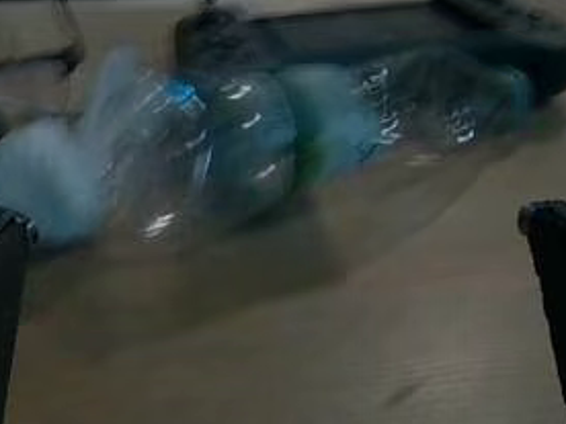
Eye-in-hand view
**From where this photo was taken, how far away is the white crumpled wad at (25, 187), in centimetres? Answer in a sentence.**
From the viewpoint of this photo, the white crumpled wad at (25, 187) is 28.0 centimetres away.

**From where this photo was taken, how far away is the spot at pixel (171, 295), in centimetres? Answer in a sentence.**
From the viewpoint of this photo, the spot at pixel (171, 295) is 29.6 centimetres away.

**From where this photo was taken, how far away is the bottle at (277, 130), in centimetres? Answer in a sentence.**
From the viewpoint of this photo, the bottle at (277, 130) is 30.4 centimetres away.

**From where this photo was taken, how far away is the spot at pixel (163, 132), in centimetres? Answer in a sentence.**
From the viewpoint of this photo, the spot at pixel (163, 132) is 30.1 centimetres away.

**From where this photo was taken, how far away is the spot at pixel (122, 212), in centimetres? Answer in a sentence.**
From the viewpoint of this photo, the spot at pixel (122, 212) is 30.4 centimetres away.

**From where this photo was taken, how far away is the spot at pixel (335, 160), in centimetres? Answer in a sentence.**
From the viewpoint of this photo, the spot at pixel (335, 160) is 30.9 centimetres away.

